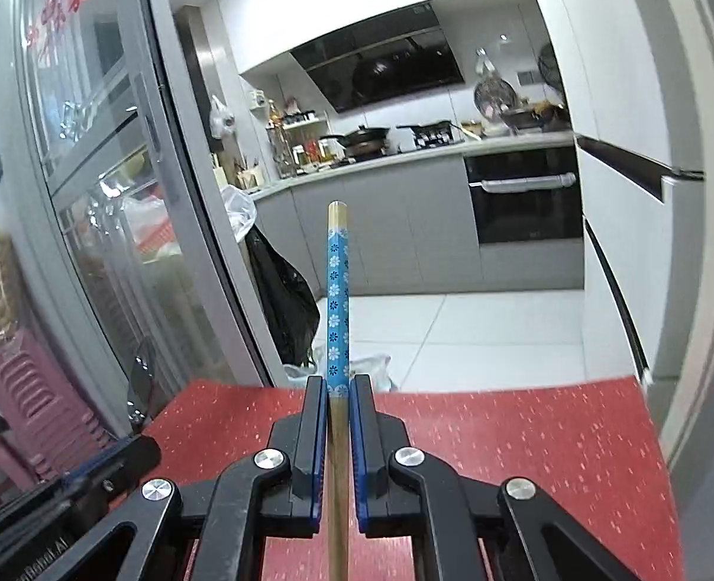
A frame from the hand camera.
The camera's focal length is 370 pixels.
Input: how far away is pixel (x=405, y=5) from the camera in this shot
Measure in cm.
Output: 142.9 cm
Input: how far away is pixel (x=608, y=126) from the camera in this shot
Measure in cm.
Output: 51.5 cm
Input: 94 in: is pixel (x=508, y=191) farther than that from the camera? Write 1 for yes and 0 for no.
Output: 0
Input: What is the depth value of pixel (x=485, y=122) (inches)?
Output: 74.5 in
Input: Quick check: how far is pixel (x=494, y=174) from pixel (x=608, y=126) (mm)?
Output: 1116 mm
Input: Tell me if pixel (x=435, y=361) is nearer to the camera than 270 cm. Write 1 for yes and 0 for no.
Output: 1
